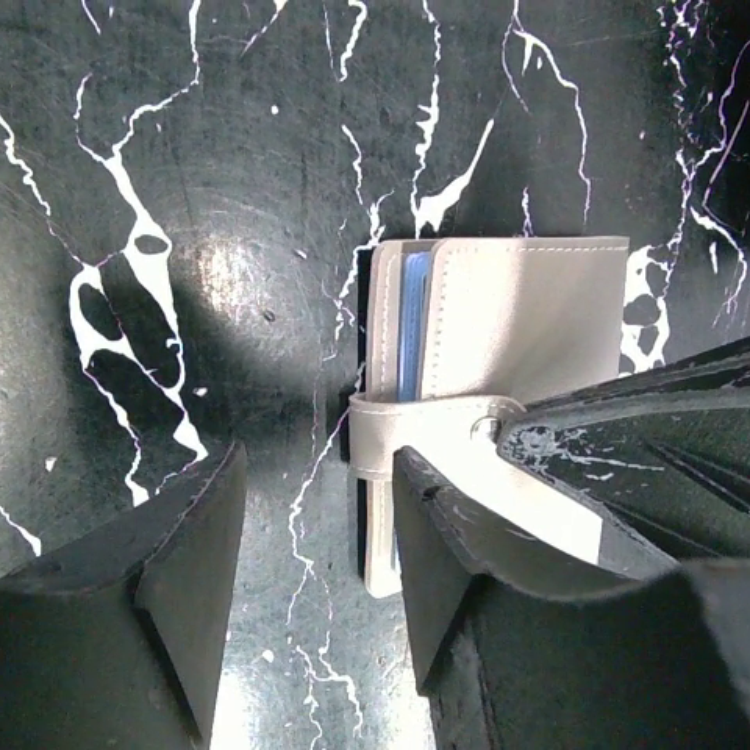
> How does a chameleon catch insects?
It shoots out its long, sticky tongue to grab them.
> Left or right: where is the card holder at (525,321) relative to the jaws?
right
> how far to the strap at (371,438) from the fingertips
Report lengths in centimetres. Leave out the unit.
2.1
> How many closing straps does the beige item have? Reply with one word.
One
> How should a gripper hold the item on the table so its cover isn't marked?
Gently, with light even pressure
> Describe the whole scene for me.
A beige, stitched card holder with a snap strap lies on a shiny black surface with white marble-like veins. Something blue shows between its covers. Dark, worn gripper fingers reach in from the bottom and right of the view.
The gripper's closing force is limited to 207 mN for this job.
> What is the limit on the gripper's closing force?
207 mN
